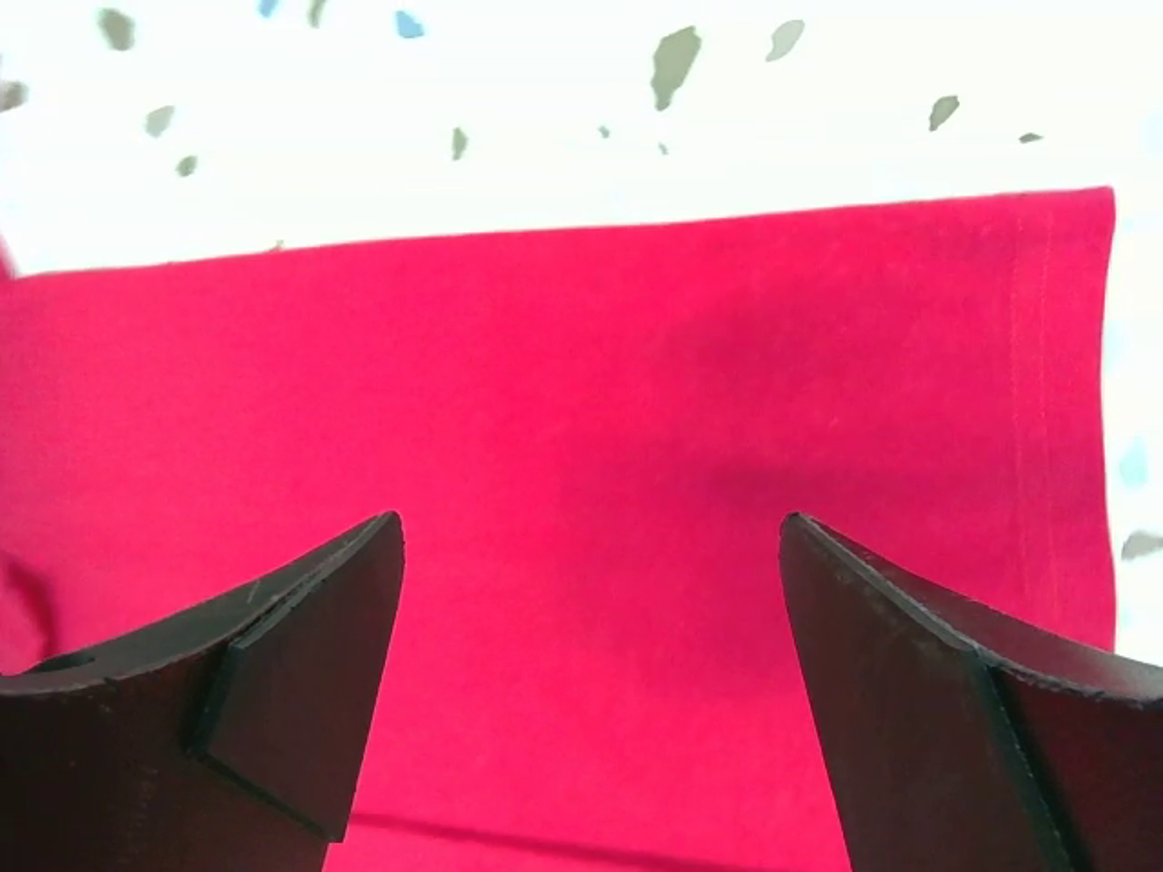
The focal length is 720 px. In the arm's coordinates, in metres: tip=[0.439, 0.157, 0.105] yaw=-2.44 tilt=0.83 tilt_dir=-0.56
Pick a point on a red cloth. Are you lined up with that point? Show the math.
Red cloth: at (591, 416)
Where the gripper would land if lowered vertically: (676, 478)
Error right in the image: about -0.029 m
Error up in the image: about 0.019 m
Image right, in the arm's axes = (cos(yaw), sin(yaw)) = (cos(-2.44), sin(-2.44)) = (-0.764, -0.645)
Image up, in the arm's axes = (-sin(yaw), cos(yaw)) = (0.645, -0.764)
Move = error right * image right + error up * image up = -0.029 * (-0.764, -0.645) + 0.019 * (0.645, -0.764) = (0.034, 0.004) m
New position = tip + move = (0.439, 0.157) + (0.034, 0.004) = (0.473, 0.161) m
Length of the move = sqrt(0.034^2 + 0.004^2) = 0.034 m
Lined up (within 0.02 m)? 0.034 >= 0.02, so no
